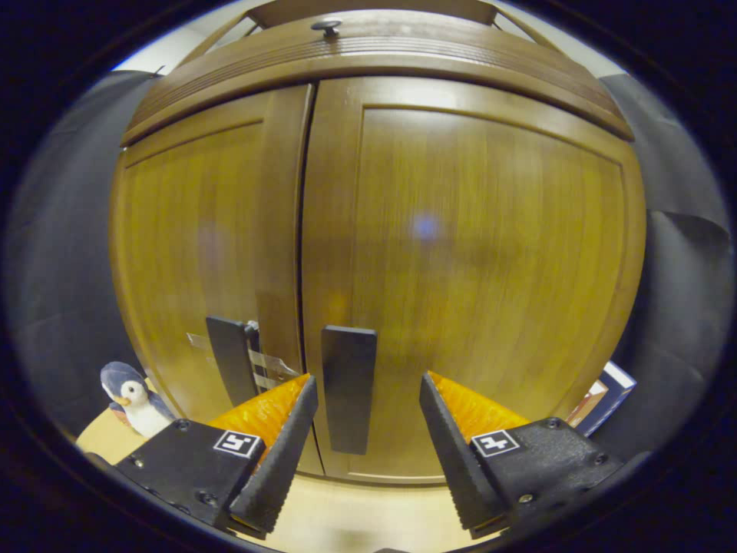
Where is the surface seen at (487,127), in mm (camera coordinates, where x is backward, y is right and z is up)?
(-115, 76, 109)

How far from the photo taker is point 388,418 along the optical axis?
0.175 metres

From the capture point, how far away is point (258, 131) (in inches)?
5.21

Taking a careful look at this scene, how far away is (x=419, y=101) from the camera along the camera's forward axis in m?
0.116

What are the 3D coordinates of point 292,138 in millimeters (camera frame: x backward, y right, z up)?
(-132, -50, 104)

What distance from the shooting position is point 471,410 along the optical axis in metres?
0.093

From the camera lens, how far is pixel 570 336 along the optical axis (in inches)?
5.47

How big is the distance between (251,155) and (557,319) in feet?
0.841

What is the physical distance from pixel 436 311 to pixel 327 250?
0.080 m

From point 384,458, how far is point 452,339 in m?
0.188

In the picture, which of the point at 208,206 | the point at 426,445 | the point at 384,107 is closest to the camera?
the point at 384,107

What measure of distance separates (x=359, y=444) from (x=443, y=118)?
269 mm

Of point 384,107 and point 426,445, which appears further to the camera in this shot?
point 426,445

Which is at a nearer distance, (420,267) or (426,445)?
(420,267)

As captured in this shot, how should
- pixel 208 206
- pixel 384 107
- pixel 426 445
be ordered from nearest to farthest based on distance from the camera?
pixel 384 107, pixel 208 206, pixel 426 445

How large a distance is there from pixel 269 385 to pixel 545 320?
0.226 meters

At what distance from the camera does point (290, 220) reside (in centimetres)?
14.5

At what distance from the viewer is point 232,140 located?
0.135 metres

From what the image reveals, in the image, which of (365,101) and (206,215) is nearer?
(365,101)

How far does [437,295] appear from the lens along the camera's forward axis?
144 millimetres

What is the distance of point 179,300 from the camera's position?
0.569 ft

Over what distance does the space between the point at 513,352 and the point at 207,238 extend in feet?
0.811

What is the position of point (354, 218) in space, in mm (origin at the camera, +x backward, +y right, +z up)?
(-140, -8, 39)
